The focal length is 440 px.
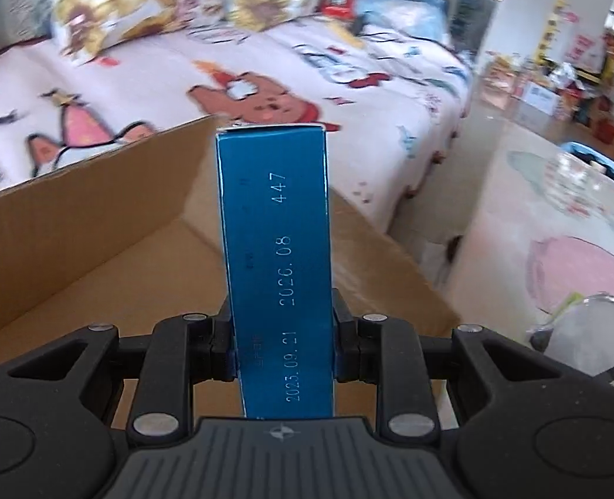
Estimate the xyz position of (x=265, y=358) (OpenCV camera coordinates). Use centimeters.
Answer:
(-1.1, 2.9, 11.4)

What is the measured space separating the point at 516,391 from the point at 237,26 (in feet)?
3.713

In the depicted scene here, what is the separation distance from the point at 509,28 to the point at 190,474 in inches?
164.60

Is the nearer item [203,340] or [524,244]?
[203,340]

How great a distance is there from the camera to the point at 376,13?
1482 millimetres

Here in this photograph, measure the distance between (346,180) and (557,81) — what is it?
3.590m

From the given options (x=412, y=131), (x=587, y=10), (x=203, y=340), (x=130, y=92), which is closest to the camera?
(x=203, y=340)

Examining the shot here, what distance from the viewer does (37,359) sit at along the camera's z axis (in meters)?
0.076

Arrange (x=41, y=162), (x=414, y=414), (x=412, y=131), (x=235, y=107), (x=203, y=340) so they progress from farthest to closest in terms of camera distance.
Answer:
(x=412, y=131)
(x=235, y=107)
(x=41, y=162)
(x=203, y=340)
(x=414, y=414)

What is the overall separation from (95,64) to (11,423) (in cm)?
73.5

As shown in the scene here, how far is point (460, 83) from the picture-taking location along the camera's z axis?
4.436 feet

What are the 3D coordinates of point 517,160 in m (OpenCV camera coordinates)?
(0.355, -0.139, 0.658)

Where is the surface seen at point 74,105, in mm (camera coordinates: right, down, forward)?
(-325, -194, 521)

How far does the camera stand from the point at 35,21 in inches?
24.35

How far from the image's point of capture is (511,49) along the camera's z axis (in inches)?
130.84

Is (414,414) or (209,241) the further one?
(209,241)

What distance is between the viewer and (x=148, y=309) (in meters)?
0.252

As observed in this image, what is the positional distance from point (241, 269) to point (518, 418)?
0.235ft

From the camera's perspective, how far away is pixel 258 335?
111 mm

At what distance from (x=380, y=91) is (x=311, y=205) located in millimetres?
957

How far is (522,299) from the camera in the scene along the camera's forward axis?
364 millimetres

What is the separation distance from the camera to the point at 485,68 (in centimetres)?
348.4

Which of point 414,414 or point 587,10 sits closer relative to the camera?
point 414,414
